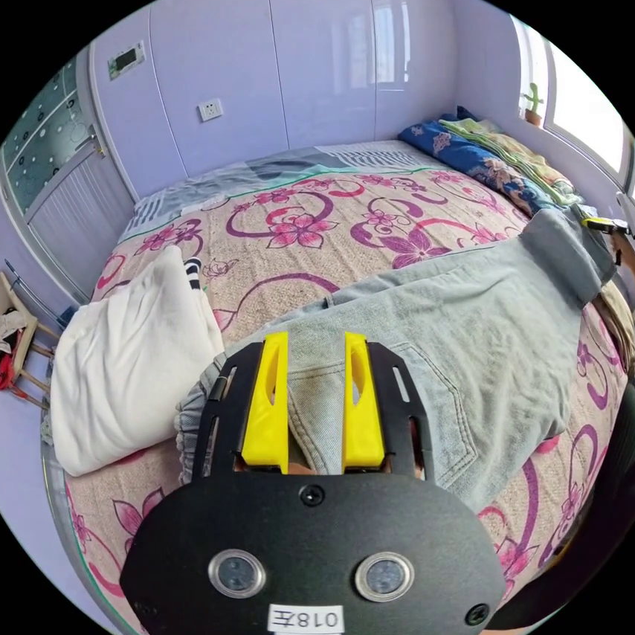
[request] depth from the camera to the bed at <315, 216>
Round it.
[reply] 51 cm
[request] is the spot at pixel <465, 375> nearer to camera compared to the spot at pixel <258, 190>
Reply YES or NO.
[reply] YES
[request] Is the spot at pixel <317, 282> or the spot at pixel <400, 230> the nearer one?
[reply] the spot at pixel <317, 282>
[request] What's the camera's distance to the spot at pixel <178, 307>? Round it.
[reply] 26 cm
